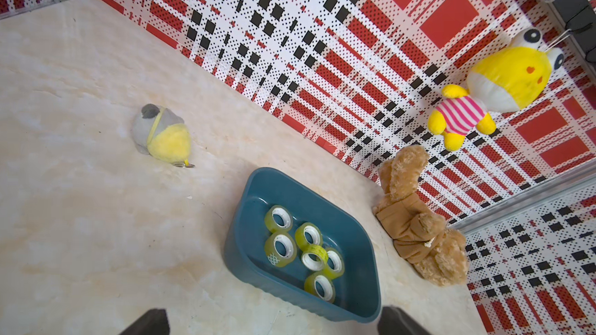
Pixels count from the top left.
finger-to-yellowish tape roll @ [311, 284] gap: 0.276 metres
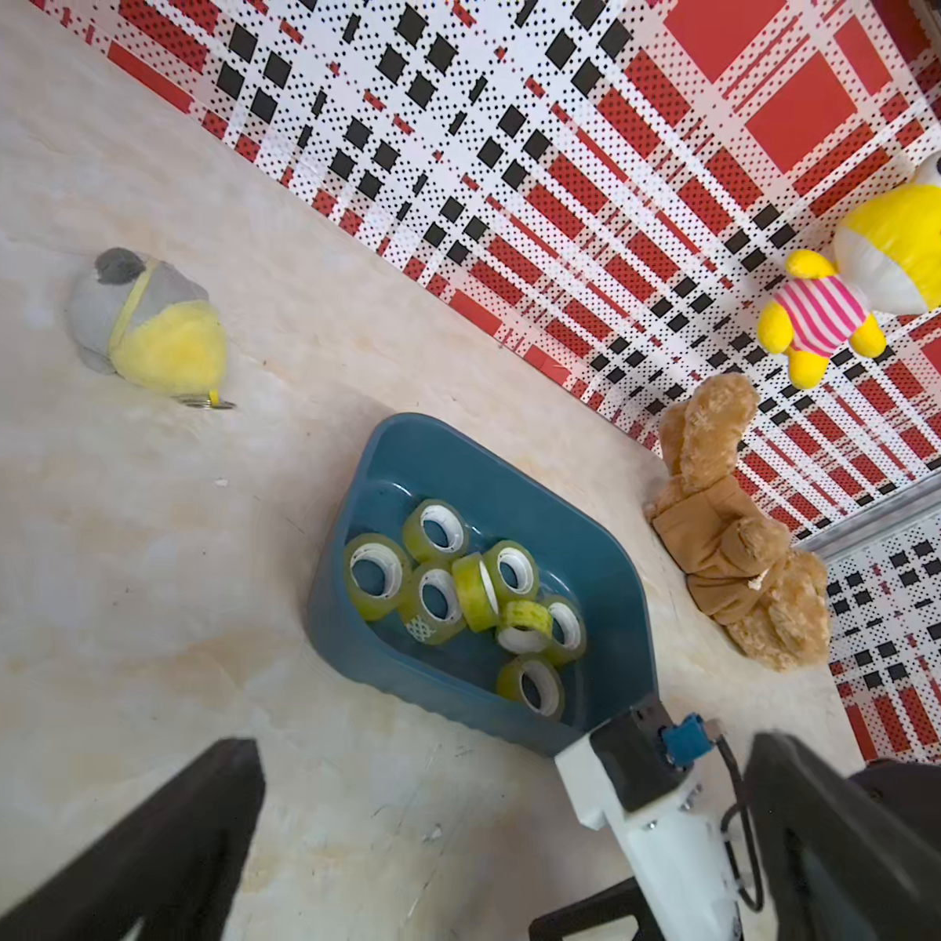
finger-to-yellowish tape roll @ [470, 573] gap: 0.264 metres
